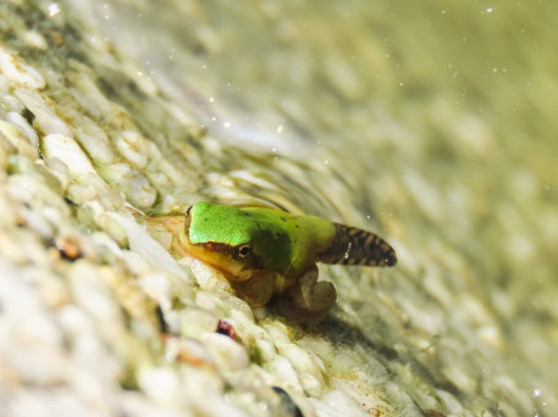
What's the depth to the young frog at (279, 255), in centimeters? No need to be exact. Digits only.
8
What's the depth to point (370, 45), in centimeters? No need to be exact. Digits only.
8
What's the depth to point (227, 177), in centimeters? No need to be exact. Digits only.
9
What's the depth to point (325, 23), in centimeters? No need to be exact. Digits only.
8
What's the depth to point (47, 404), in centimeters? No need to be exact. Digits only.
5
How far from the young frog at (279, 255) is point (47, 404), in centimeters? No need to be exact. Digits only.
4
